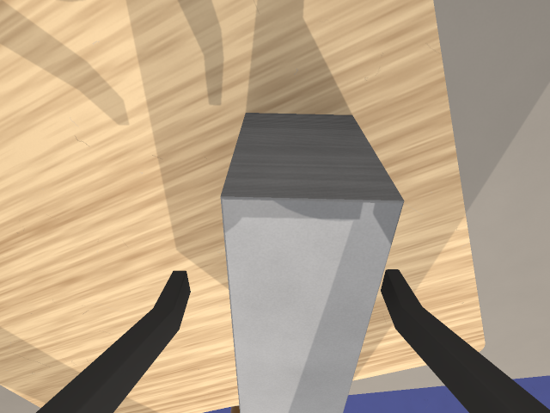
- How far off is the spot at column 438, row 114 from the hand's fingertips?
(A) 6.3 inches
(B) 4.2 inches
- B
- Work out how far left or right the spot at column 278, row 70 is from the claw. Answer in inches.
- Left by 0.1 inches.
- I'm teleoperating. How do I nudge the gripper in its own frame to get to the block?
(A) right by 0.2 inches, up by 1.1 inches and back by 0.7 inches
(B) right by 0.2 inches, down by 1.1 inches and back by 0.7 inches
- A
- How far off are the gripper fingertips from the spot at column 208, row 235?
(A) 1.7 inches
(B) 10.5 inches
(C) 5.8 inches
(D) 3.2 inches
- D
